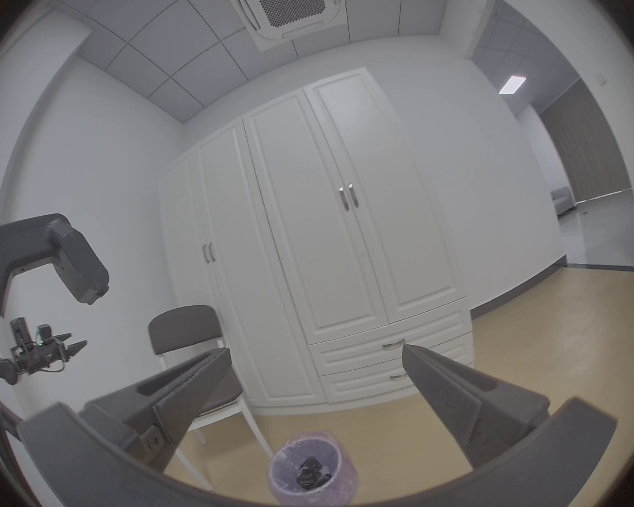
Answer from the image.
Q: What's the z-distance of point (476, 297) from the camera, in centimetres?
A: The camera is 117.8 cm from point (476, 297).
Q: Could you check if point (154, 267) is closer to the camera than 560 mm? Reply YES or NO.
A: NO
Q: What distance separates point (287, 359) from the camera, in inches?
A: Around 34.3 in.
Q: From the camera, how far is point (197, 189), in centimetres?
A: Estimated at 98.1 cm.
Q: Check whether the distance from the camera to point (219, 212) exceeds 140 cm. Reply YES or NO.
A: NO
